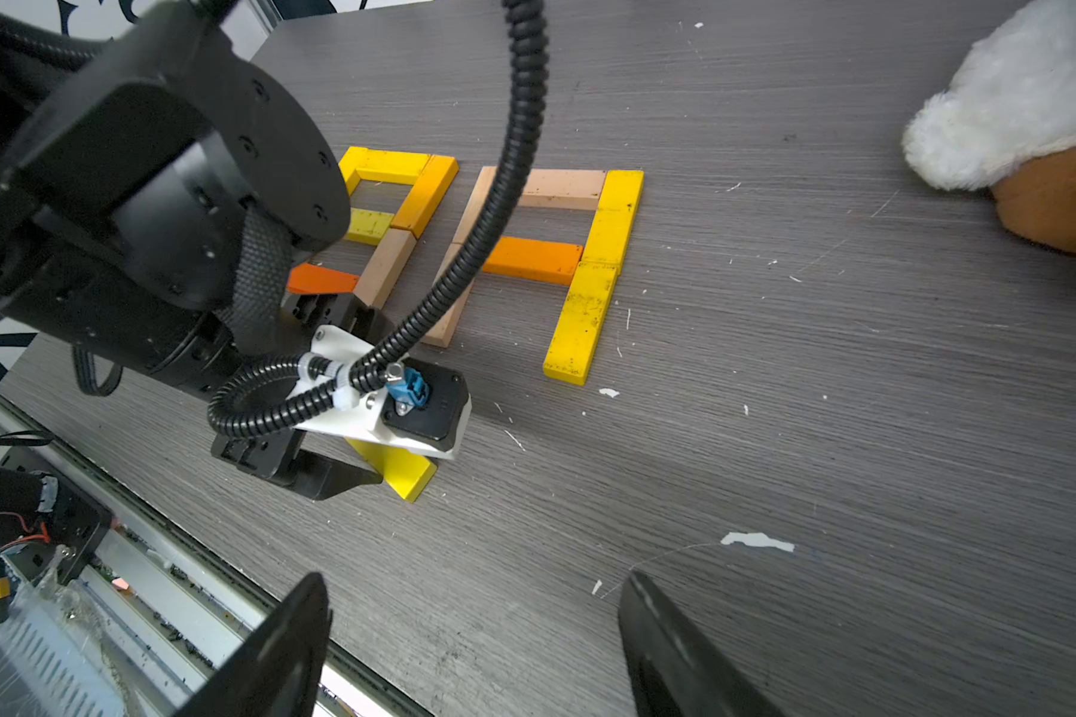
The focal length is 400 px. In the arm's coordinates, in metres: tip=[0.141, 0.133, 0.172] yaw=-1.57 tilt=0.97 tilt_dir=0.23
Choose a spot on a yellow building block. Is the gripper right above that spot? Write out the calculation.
Yellow building block: at (404, 469)
Where the gripper would land: (574, 585)
Offset right in the image ≈ -0.109 m
Offset up in the image ≈ 0.066 m
Image right, in the arm's axes = (cos(yaw), sin(yaw)) = (cos(-1.57), sin(-1.57)) = (0.001, -1.000)
Image up, in the arm's axes = (-sin(yaw), cos(yaw)) = (1.000, 0.001)
Move = offset right * image right + offset up * image up = -0.109 * (0.001, -1.000) + 0.066 * (1.000, 0.001) = (0.066, 0.109) m
Target = tip + move = (0.141, 0.133) + (0.066, 0.109) = (0.207, 0.242) m
Length of the move = sqrt(0.066^2 + 0.109^2) = 0.127 m
Lined up (within 0.02 m)? 0.127 >= 0.02, so no
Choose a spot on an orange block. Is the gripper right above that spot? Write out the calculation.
Orange block: at (523, 257)
Where the gripper would land: (574, 585)
Offset right in the image ≈ -0.018 m
Offset up in the image ≈ 0.218 m
Image right, in the arm's axes = (cos(yaw), sin(yaw)) = (cos(-1.57), sin(-1.57)) = (0.001, -1.000)
Image up, in the arm's axes = (-sin(yaw), cos(yaw)) = (1.000, 0.001)
Move = offset right * image right + offset up * image up = -0.018 * (0.001, -1.000) + 0.218 * (1.000, 0.001) = (0.218, 0.018) m
Target = tip + move = (0.141, 0.133) + (0.218, 0.018) = (0.359, 0.151) m
Length of the move = sqrt(0.218^2 + 0.018^2) = 0.219 m
Lined up (within 0.02 m)? 0.219 >= 0.02, so no
